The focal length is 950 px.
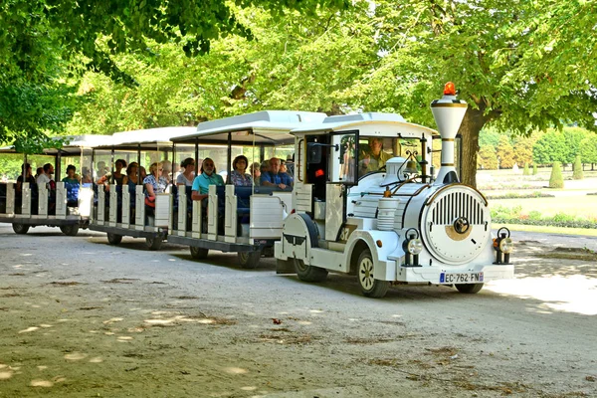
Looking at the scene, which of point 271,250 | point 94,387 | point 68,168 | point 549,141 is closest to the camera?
point 94,387

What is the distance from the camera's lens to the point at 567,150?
6231cm

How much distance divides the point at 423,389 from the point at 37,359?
137 inches

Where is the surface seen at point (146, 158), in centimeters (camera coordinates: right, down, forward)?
(-401, -106, 2517)

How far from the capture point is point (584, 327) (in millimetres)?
10672

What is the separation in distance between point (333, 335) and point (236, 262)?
32.2 ft

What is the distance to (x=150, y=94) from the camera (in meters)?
36.6

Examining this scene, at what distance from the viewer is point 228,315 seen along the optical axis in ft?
37.1

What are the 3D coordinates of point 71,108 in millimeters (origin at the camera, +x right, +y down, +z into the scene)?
(-5975, -2366, 25047)

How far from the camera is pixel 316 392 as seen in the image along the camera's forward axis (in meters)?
7.23

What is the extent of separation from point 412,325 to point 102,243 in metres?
16.0

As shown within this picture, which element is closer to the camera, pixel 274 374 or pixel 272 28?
pixel 274 374

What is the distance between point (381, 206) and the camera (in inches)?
530

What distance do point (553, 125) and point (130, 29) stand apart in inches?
714

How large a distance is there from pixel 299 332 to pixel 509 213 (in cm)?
3052

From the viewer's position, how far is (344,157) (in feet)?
47.6

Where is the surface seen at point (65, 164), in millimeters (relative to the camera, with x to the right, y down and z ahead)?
(-7260, -1068, 29656)

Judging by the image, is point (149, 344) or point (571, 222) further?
point (571, 222)

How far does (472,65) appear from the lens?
23.4 metres

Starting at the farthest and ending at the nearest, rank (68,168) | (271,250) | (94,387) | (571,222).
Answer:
1. (571,222)
2. (68,168)
3. (271,250)
4. (94,387)

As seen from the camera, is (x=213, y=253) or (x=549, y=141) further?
(x=549, y=141)

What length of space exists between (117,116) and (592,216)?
19.8 meters

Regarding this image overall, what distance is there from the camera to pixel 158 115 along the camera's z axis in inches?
1612
